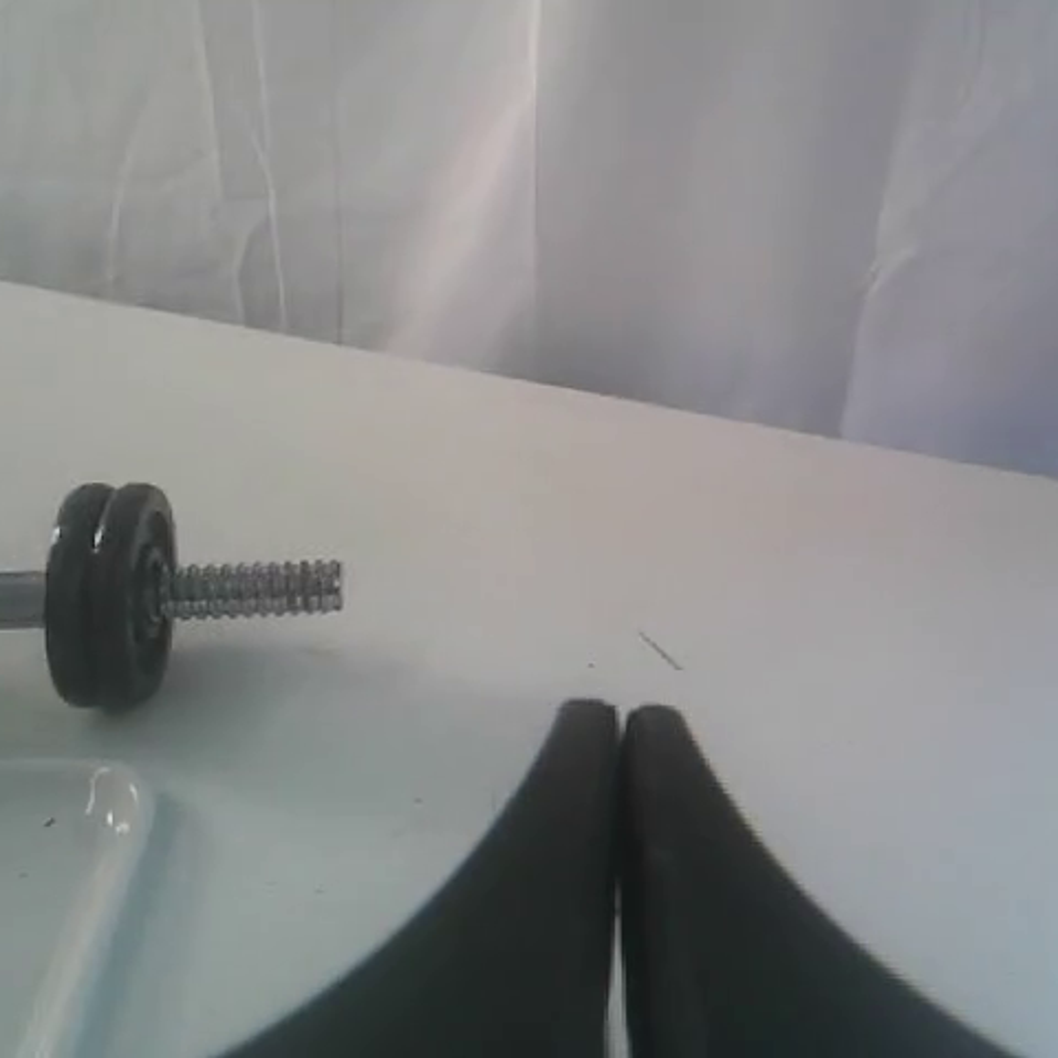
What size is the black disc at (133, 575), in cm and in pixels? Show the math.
Actual span ≈ 8.7 cm
Edge pixels: (133, 486), (133, 704)
Span in the image = 704 - 486 = 218 px
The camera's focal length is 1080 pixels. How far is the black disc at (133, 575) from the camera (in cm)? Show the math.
Depth = focal length · actual span / span in the image = 1080 · 8.7 / 218 = 43.1 cm
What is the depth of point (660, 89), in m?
0.675
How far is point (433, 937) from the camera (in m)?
0.073
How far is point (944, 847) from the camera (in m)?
0.414
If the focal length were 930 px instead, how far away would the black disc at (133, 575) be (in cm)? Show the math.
Depth = focal length · actual span / span in the image = 930 · 8.7 / 218 = 37.1 cm
